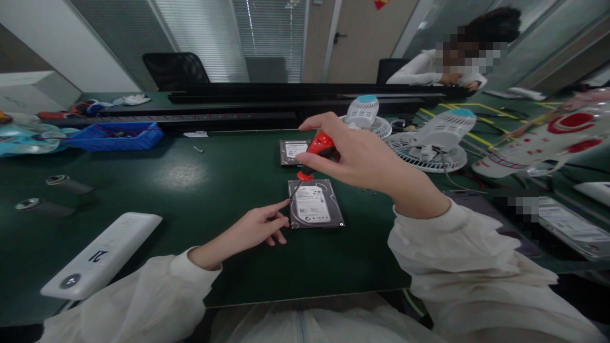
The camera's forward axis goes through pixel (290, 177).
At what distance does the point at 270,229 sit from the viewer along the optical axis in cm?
24.0

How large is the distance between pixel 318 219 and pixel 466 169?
475 mm

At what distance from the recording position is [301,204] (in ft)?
1.020

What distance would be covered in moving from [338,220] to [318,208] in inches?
1.87

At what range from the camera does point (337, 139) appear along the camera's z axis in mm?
151

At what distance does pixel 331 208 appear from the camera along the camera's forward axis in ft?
1.003

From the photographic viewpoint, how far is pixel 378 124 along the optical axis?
19.55 inches

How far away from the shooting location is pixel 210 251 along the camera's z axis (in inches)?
7.85

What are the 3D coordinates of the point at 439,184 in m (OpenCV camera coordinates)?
(0.401, 0.026, 0.405)

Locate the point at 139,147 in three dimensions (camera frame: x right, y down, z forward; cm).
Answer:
(-45.7, -12.0, 45.4)

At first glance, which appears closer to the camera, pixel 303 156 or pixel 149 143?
pixel 303 156

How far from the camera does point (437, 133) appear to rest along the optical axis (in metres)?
0.347

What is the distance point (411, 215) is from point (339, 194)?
0.160 m

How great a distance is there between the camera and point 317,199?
320 millimetres

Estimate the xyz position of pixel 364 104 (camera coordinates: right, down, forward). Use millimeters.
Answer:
(210, -275, 429)

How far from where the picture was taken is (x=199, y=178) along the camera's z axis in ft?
1.260

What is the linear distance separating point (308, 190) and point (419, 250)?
21.2 centimetres

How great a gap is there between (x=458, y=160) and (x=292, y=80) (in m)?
2.790

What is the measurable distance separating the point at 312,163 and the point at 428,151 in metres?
0.362
